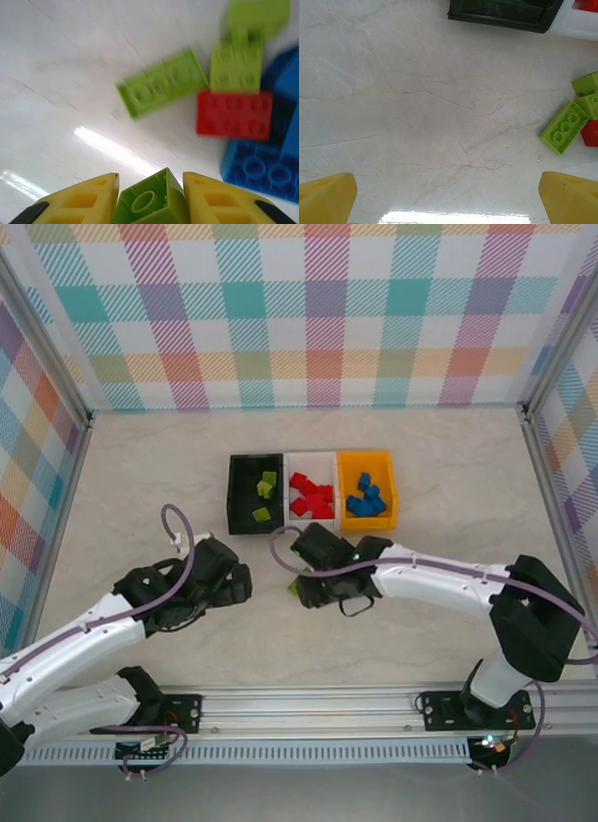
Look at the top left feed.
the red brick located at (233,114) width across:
0.030 m
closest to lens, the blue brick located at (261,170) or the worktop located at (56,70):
the blue brick
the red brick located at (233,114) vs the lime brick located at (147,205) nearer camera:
the lime brick
